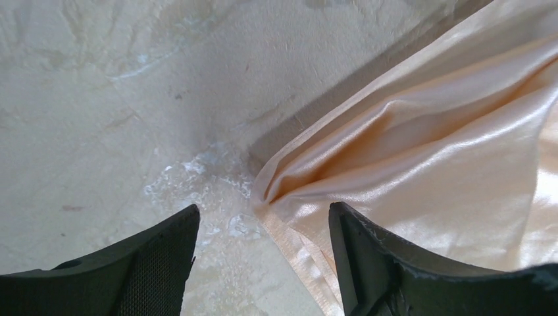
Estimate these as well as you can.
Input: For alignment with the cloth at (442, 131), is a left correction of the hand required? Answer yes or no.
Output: No.
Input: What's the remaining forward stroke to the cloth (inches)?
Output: 1.9
